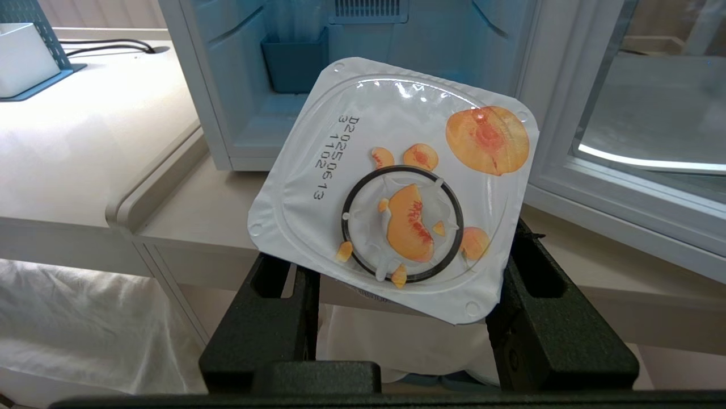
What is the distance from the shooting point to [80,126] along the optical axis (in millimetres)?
616

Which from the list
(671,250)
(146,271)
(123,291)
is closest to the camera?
(671,250)

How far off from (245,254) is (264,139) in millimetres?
148

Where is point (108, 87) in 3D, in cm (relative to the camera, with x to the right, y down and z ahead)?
(-51.9, -24.1, 75.0)

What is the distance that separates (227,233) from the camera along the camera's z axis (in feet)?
1.353

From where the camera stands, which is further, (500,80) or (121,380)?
(121,380)

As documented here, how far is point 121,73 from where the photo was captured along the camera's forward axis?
2.635ft

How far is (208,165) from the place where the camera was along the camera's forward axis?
51.5 centimetres

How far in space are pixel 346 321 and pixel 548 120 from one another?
0.481 m

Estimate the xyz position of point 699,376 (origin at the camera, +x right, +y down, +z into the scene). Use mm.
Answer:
(572, 291, 629)

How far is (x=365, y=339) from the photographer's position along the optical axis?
0.679 meters

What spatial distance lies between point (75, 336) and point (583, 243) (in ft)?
3.300

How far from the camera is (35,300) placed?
2.702ft

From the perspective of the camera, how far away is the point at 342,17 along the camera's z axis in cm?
55.3

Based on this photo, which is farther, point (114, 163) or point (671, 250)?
point (114, 163)

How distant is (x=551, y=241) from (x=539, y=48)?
192 mm

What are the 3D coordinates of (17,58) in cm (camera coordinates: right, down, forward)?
(-67.4, -28.8, 72.3)

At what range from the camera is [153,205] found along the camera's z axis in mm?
446

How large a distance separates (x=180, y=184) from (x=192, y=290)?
0.159 m

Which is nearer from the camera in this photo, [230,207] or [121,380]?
[230,207]

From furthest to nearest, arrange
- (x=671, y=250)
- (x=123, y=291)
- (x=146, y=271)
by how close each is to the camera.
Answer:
(x=123, y=291) → (x=146, y=271) → (x=671, y=250)

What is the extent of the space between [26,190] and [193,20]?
0.338 m

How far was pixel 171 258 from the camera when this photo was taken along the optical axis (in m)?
0.435
